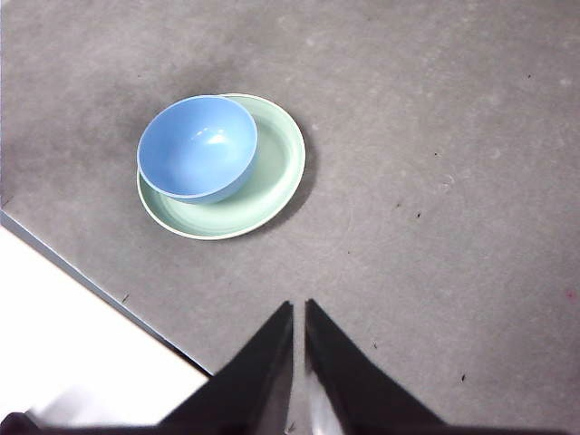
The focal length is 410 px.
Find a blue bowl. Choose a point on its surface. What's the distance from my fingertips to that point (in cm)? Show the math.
Where the fingertips would meet: at (300, 314), depth ≈ 12.3 cm
Blue bowl: at (196, 151), depth ≈ 50.4 cm
Ahead = object depth - fingertip depth = 50.4 - 12.3 = 38.1 cm
Right of the fingertips ≈ -12.6 cm
Down from the fingertips ≈ -10.9 cm
Straight-line distance = √(ahead² + right² + down²) = √(38.1² + (-12.6)² + (-10.9)²) = 41.6 cm
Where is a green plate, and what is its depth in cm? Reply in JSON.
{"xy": [228, 217], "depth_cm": 46.3}
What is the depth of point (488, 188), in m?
0.452
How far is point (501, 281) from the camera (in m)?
0.408
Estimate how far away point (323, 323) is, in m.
0.104
